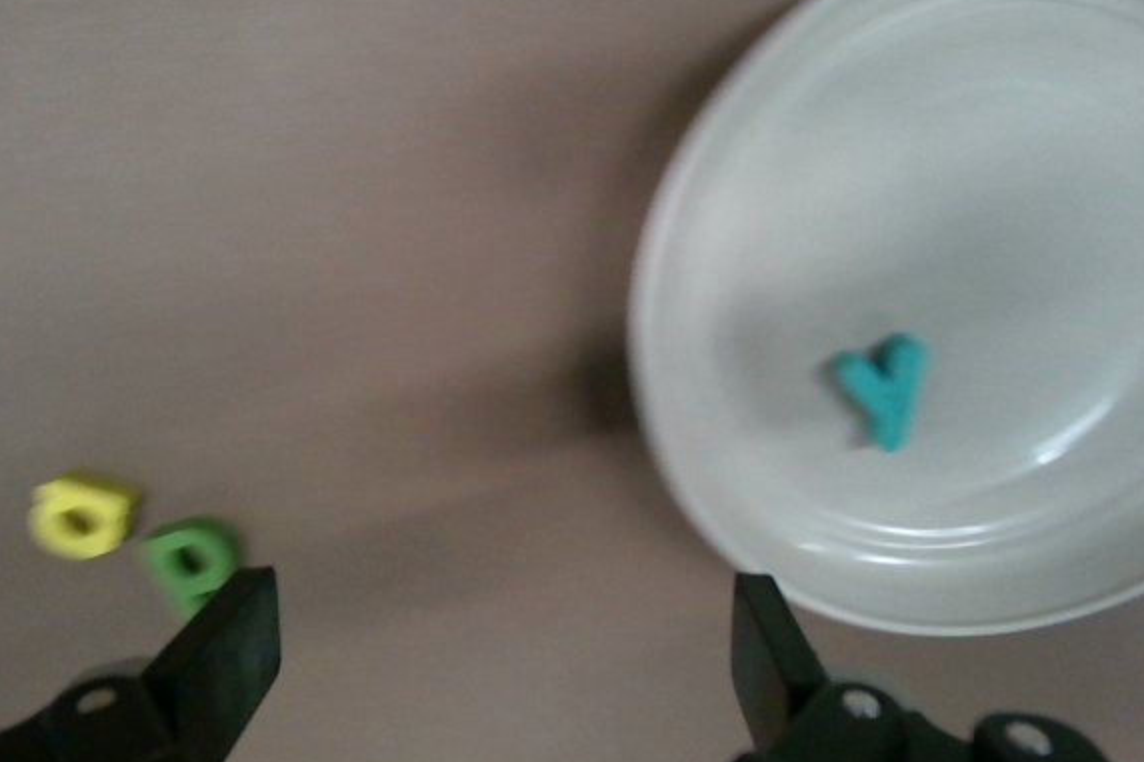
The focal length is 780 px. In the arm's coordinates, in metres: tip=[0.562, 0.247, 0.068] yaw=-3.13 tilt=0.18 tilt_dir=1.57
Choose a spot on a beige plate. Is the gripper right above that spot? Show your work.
Beige plate: at (761, 149)
Going straight down, the gripper lands at: (525, 434)
Error right in the picture: about 0.064 m
Error up in the picture: about 0.086 m
Picture right, in the arm's axes = (cos(yaw), sin(yaw)) = (cos(-3.13), sin(-3.13)) = (-1.000, -0.012)
Picture up, in the arm's axes = (-sin(yaw), cos(yaw)) = (0.012, -1.000)
Move = error right * picture right + error up * picture up = 0.064 * (-1.000, -0.012) + 0.086 * (0.012, -1.000) = (-0.063, -0.087) m
Goal = tip + move = (0.562, 0.247) + (-0.063, -0.087) = (0.499, 0.160) m
Distance to move = sqrt((-0.063)^2 + (-0.087)^2) = 0.107 m
Lined up (within 0.02 m)? 0.107 >= 0.02, so no
